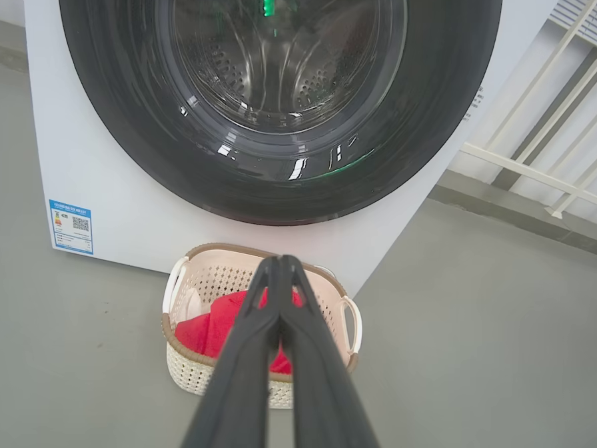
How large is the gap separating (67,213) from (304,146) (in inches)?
16.05

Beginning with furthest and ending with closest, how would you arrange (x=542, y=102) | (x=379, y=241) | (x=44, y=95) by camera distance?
(x=542, y=102) → (x=379, y=241) → (x=44, y=95)

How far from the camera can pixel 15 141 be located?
69.7cm

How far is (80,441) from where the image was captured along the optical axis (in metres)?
0.38

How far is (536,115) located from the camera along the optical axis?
4.563ft

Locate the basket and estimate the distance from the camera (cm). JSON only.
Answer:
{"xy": [216, 253], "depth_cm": 55.8}

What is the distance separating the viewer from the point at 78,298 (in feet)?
1.68

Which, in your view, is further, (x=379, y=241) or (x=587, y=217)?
(x=587, y=217)

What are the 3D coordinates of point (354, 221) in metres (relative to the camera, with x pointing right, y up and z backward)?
(0.093, 0.004, -0.549)

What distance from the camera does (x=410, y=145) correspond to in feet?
1.55

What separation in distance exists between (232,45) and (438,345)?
0.80 metres

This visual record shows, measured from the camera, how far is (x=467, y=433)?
2.157 feet

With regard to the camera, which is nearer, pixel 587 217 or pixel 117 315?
pixel 117 315

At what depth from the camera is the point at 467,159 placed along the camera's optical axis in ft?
4.94

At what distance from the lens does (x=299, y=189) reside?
50.1cm

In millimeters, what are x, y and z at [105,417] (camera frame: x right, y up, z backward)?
(-260, -261, -407)

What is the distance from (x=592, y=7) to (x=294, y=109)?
134.7 cm

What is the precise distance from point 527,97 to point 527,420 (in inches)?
46.88
